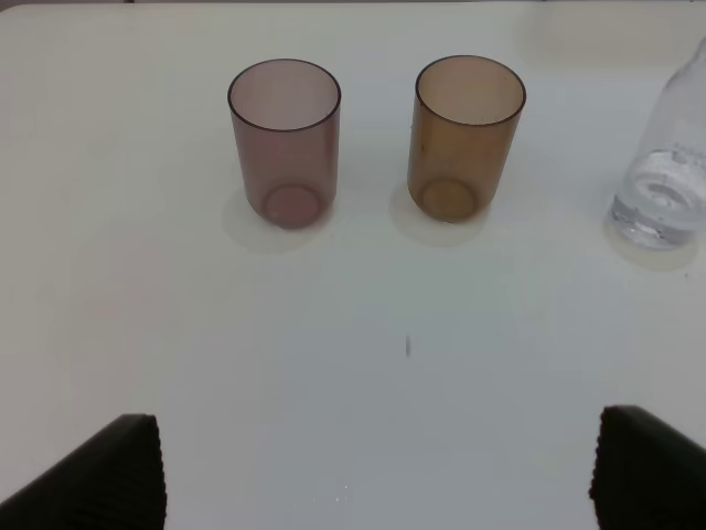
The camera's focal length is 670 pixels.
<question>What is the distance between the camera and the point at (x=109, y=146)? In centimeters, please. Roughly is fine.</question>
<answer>The distance from the camera to the point at (x=109, y=146) is 50 cm.</answer>
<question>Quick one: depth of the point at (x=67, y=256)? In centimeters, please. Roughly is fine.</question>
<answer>The depth of the point at (x=67, y=256) is 43 cm.</answer>
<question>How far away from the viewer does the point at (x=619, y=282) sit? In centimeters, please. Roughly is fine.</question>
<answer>The camera sees the point at (x=619, y=282) at a depth of 45 cm.</answer>
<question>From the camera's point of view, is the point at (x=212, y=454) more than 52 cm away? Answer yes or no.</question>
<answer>no</answer>
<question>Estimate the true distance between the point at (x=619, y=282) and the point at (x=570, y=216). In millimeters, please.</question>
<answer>The point at (x=619, y=282) and the point at (x=570, y=216) are 62 mm apart.</answer>
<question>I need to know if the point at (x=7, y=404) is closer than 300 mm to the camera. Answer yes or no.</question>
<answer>no</answer>
